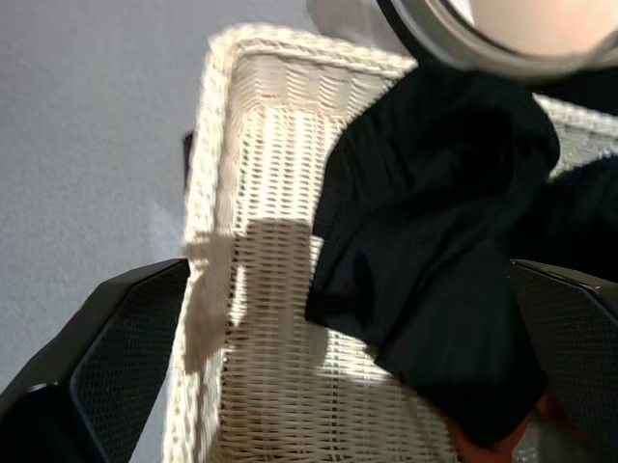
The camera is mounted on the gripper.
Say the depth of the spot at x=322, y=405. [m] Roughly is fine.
I'd say 0.27 m.
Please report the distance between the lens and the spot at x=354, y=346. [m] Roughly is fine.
I'd estimate 0.28 m.
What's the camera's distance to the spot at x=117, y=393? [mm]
Roughly 74 mm from the viewpoint.
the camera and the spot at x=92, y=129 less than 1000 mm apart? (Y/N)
Y
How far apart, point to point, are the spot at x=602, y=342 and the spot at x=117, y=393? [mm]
Best guess: 96 mm.
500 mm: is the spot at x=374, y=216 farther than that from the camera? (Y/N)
N
